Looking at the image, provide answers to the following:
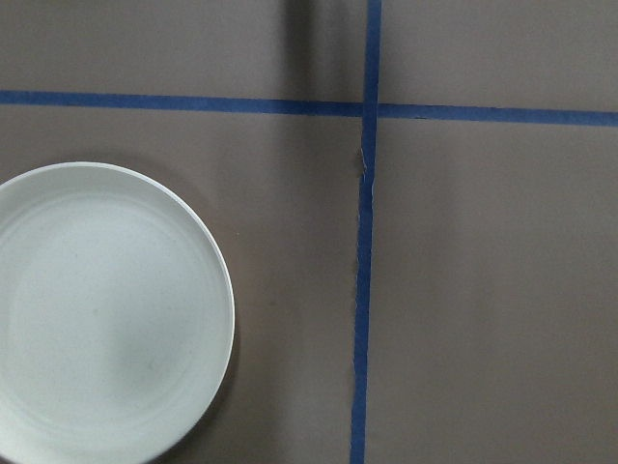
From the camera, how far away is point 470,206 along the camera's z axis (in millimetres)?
312

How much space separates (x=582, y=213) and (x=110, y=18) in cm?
36.0

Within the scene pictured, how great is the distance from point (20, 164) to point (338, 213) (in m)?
0.232

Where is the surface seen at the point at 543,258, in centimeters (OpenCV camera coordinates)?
(16.2, 2.0, 31.1)

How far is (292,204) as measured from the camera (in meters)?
0.315

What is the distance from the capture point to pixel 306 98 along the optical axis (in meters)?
0.315

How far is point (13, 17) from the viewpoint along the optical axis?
1.043 ft

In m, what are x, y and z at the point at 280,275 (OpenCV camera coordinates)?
(-0.021, 0.031, 0.315)

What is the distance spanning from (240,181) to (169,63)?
0.098m

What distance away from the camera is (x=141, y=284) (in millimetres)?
314

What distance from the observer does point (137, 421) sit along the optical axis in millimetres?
308

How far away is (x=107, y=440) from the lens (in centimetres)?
30.7

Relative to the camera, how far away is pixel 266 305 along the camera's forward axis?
1.036ft

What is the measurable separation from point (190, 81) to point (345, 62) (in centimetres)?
11.0

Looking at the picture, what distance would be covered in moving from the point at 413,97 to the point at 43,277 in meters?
0.290

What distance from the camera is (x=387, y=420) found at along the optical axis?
31.2 cm

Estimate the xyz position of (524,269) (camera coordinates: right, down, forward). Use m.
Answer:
(0.150, 0.027, 0.311)

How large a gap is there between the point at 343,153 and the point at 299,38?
3.42 inches
